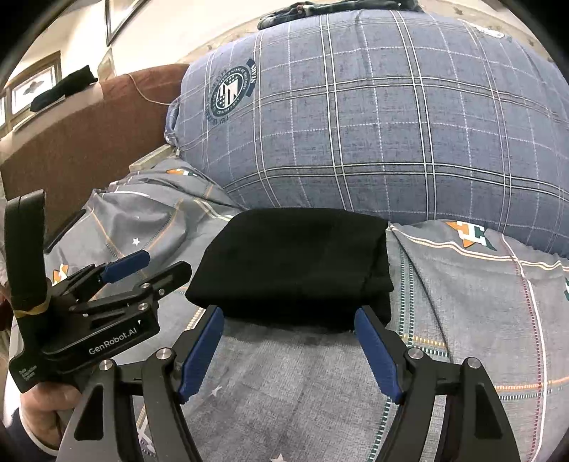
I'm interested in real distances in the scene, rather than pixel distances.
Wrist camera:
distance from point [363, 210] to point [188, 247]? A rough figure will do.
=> Roughly 0.34 m.
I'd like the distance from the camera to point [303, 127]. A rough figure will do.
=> 0.35 m from the camera.
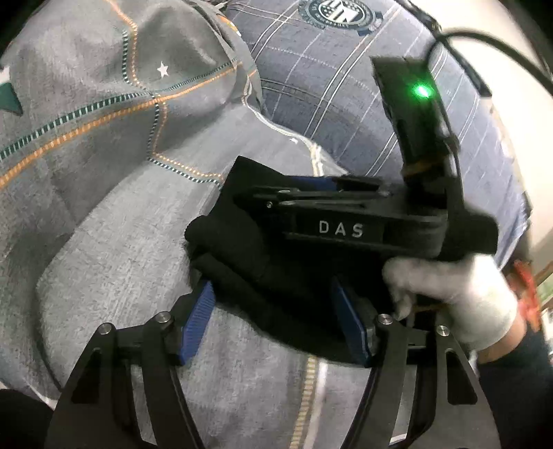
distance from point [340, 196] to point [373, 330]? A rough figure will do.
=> Roughly 0.07 m.
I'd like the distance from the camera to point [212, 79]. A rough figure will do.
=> 0.20 m from the camera.
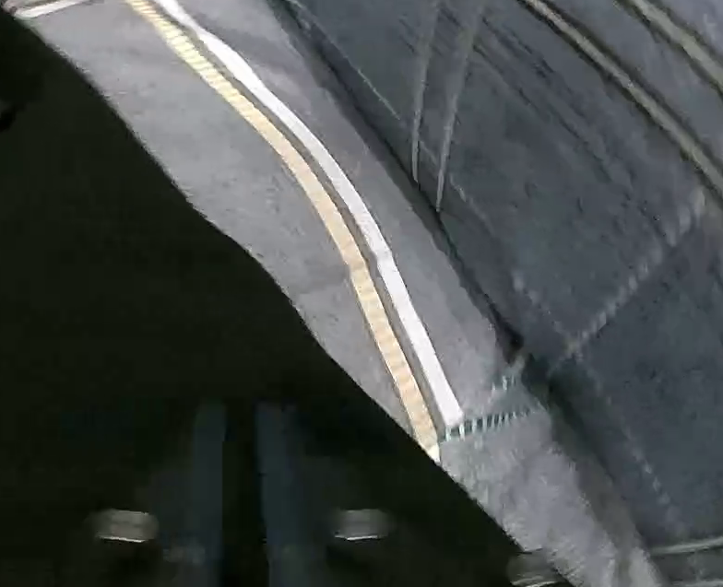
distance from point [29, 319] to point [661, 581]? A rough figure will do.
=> Roughly 0.19 m.
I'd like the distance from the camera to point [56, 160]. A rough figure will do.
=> 0.14 m from the camera.
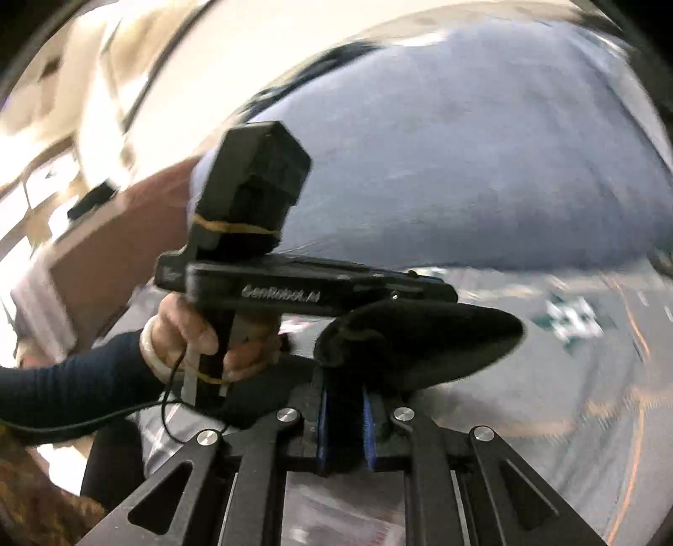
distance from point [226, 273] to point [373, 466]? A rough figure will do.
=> Roughly 0.09 m.
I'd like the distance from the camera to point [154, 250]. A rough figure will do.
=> 0.74 m from the camera.
